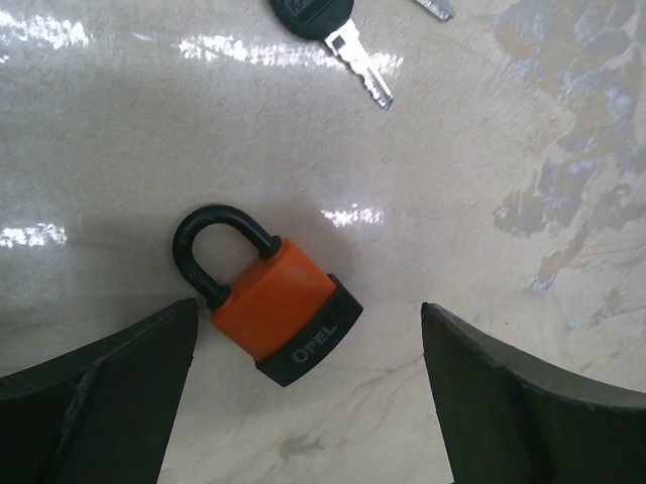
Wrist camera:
Q: Which half of the photo should I crop off to remove the shackle, left or right? Format: JSON
A: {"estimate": "left"}
Q: Which direction, left or right, in the image should the shackle be carried to place it onto the key at (x=321, y=20)? Format: JSON
A: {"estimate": "right"}
